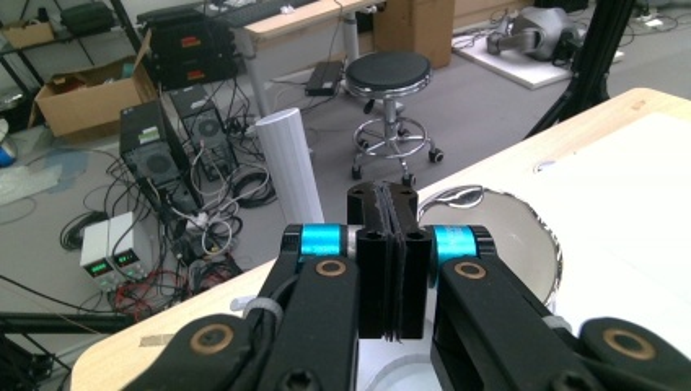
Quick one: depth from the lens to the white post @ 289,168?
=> 15.8 centimeters
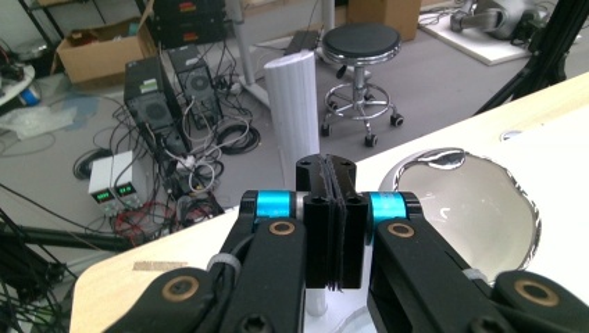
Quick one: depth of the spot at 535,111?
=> 51.5 centimeters
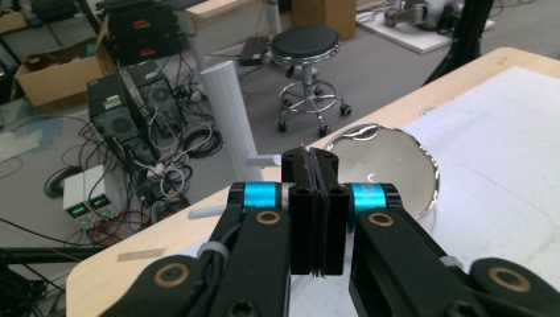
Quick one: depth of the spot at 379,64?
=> 201.6 centimeters
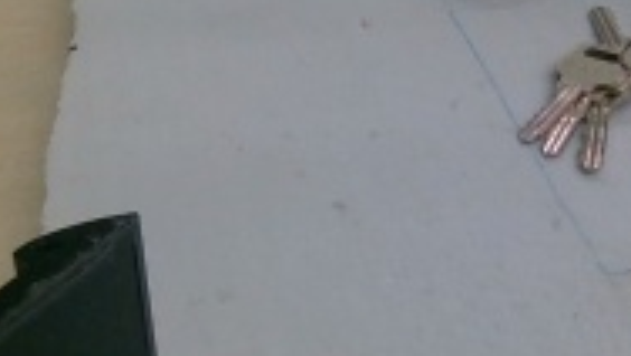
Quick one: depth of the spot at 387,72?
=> 24.4 centimeters
